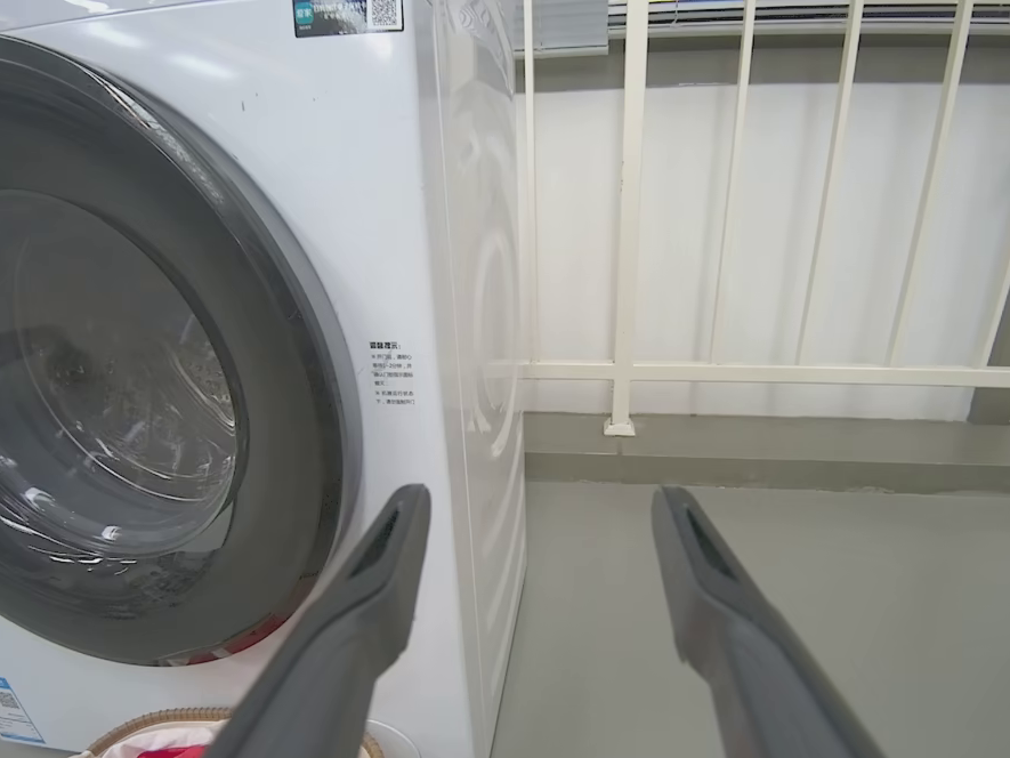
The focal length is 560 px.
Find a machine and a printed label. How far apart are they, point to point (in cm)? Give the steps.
Machine: at (155, 272), depth ≈ 40.7 cm
Printed label: at (394, 392), depth ≈ 40.5 cm
Offset in the image plane ≈ 20.0 cm
Depth offset = 40.7 − 40.5 = 0.2 cm
Distance = √(offset in the image plane² + depth offset²) = √(20.0² + 0.2²) = 20.0 cm
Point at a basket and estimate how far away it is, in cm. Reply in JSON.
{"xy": [176, 720], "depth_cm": 54.3}
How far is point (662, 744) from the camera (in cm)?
65.7
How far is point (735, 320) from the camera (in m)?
1.315
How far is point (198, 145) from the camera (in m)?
0.335
